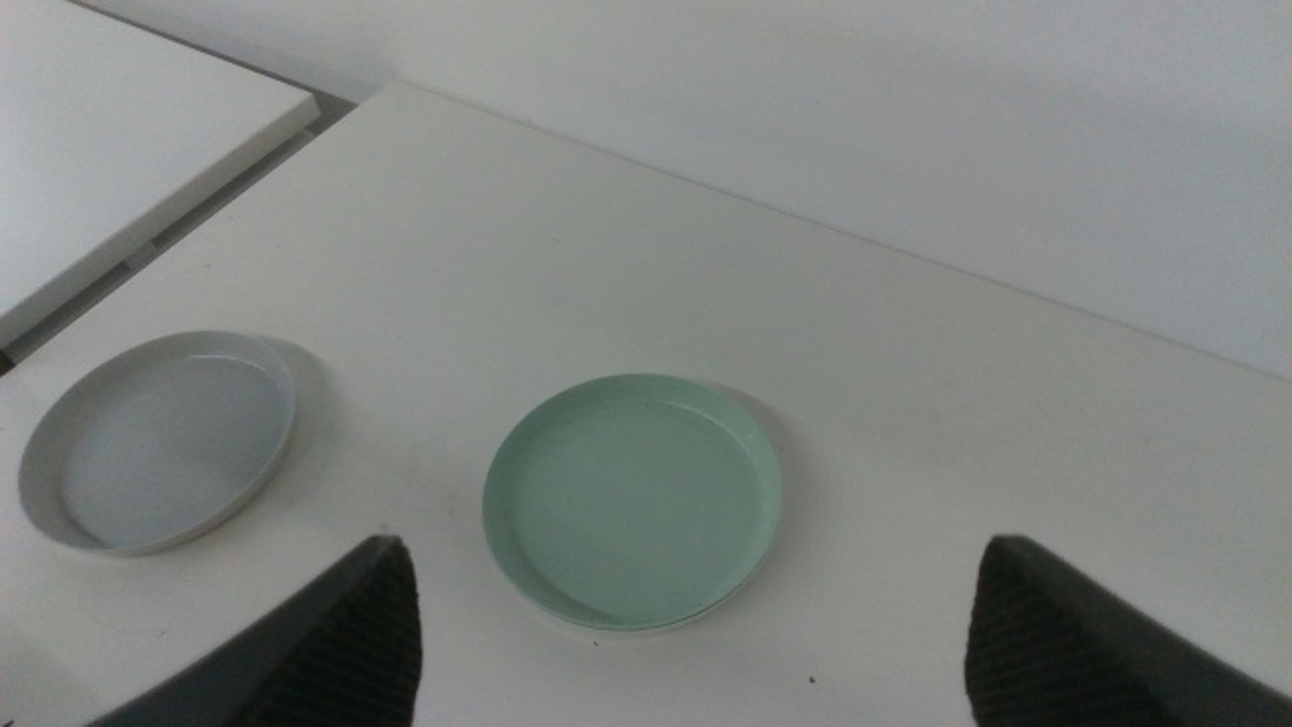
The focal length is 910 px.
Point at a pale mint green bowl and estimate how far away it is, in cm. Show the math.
Location: (630, 501)
Endpoints: (483, 502), (782, 502)
Size in pixels = 782 - 483 = 299 px
Real size ≈ 18.5 cm
Depth = focal length * real size / size in pixels = 910 * 18.5 / 299 = 56.3 cm
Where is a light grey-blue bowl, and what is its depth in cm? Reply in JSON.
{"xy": [156, 439], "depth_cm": 64.4}
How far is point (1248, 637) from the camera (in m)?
0.497
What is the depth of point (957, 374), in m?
0.632
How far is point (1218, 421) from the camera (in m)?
0.590
